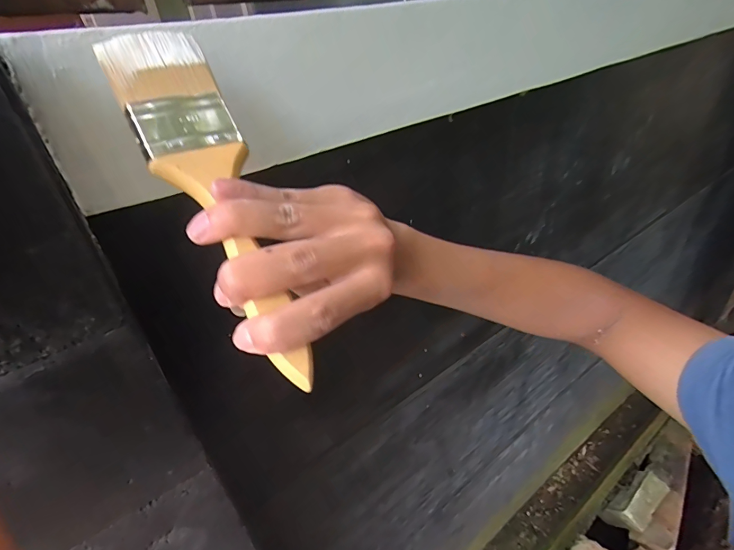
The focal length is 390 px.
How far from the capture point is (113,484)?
270mm

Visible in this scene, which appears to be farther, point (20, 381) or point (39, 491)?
point (39, 491)

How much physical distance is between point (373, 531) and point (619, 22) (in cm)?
108.3

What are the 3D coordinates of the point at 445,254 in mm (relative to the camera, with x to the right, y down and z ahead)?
(58, -15, 283)

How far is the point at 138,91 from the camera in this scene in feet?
0.61

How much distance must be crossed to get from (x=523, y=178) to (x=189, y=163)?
50.6 centimetres

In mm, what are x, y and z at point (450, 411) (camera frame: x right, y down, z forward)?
(161, 263, 741)

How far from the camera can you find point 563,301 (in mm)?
320

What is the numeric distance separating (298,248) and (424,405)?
568 mm

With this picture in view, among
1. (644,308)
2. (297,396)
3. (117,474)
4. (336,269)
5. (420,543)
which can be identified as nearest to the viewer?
(336,269)

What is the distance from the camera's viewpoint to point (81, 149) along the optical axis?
224mm

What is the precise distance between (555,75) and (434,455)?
1.06 m

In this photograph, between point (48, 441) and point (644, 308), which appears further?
point (644, 308)

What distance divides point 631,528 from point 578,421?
0.48m

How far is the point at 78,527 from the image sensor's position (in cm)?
27.0

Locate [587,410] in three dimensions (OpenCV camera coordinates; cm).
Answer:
(68.5, 42.3, 120.0)

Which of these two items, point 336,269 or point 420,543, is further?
point 420,543

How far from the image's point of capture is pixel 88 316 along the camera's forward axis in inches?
8.50

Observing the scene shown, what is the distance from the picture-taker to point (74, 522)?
0.27 m

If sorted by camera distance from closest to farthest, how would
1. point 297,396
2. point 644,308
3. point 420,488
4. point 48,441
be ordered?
1. point 48,441
2. point 644,308
3. point 297,396
4. point 420,488

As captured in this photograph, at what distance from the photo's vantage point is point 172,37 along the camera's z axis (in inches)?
8.12

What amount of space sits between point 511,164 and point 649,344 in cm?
31.9

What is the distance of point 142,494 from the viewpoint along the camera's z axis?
28.8 cm
